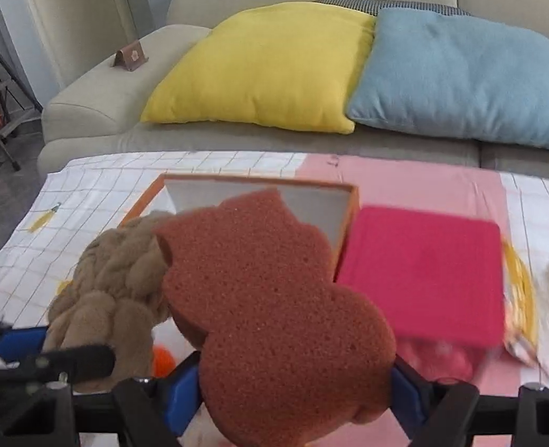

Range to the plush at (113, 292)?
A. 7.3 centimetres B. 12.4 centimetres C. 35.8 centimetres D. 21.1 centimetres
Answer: D. 21.1 centimetres
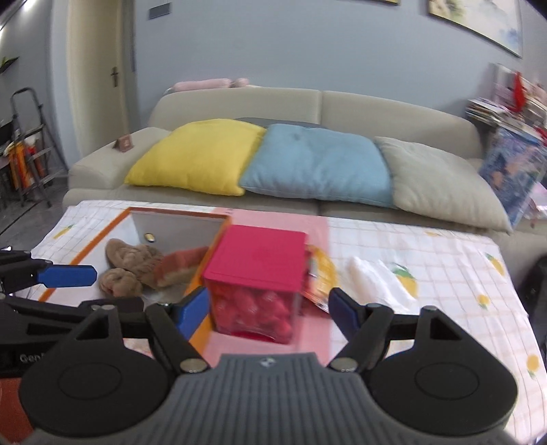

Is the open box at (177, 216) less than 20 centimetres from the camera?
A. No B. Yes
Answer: A. No
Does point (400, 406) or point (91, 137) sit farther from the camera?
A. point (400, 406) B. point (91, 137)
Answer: B. point (91, 137)
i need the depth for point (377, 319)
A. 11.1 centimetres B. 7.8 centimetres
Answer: B. 7.8 centimetres
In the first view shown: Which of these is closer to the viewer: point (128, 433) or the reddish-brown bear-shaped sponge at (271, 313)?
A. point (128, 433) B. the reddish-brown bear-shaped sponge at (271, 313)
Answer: A. point (128, 433)
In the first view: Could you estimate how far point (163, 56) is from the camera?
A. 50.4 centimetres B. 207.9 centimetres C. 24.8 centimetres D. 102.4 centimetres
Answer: D. 102.4 centimetres
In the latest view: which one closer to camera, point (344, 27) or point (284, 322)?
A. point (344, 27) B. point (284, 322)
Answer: B. point (284, 322)
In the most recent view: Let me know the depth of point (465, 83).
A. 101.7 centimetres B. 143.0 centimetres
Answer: A. 101.7 centimetres
